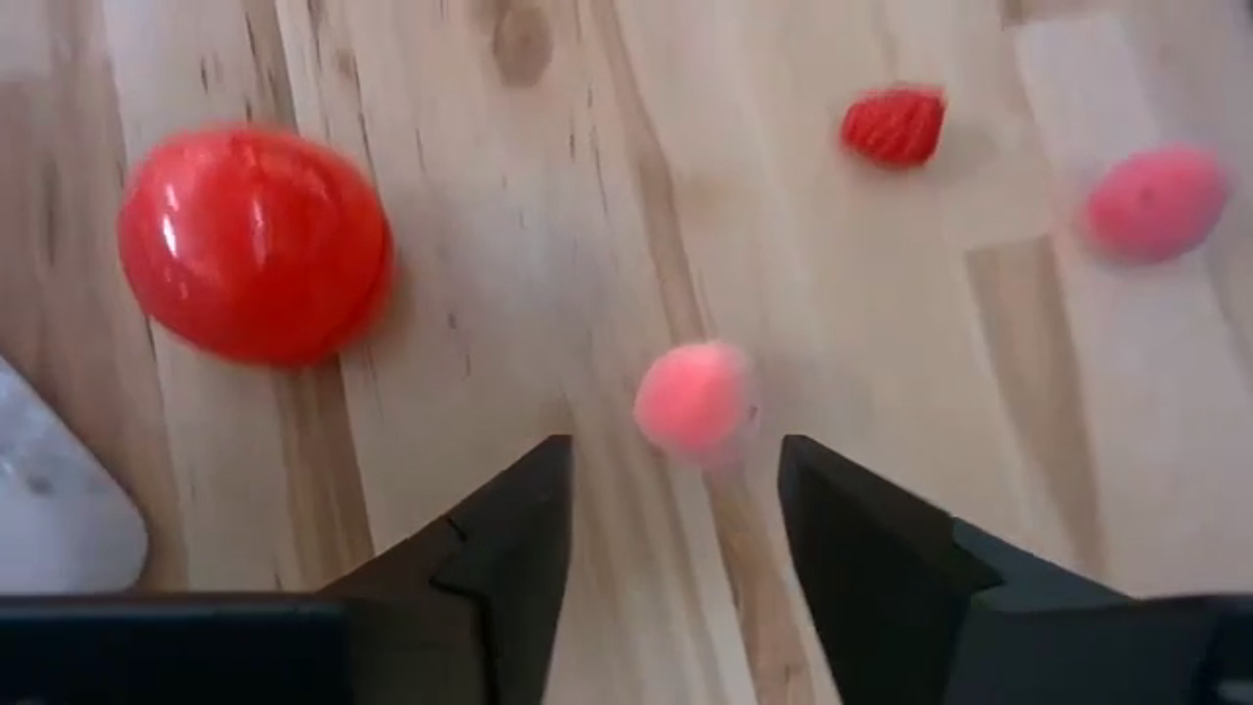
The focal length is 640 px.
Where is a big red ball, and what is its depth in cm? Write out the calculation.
Position in the image: (255, 237)
Edge pixels: (216, 351), (296, 138)
Size in the image = sqrt((296 - 216)^2 + (351 - 138)^2) = 228 px
Real size: about 5.0 cm
Depth = focal length * real size / size in the image = 640 * 5.0 / 228 = 14.0 cm
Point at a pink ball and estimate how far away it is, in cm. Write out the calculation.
Position in the image: (1160, 196)
Edge pixels: (1159, 149), (1159, 261)
Size in the image = 261 - 149 = 112 px
Real size: about 3.2 cm
Depth = focal length * real size / size in the image = 640 * 3.2 / 112 = 18.3 cm
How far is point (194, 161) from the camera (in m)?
0.131
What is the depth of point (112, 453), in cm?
15.6
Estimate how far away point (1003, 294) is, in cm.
19.0
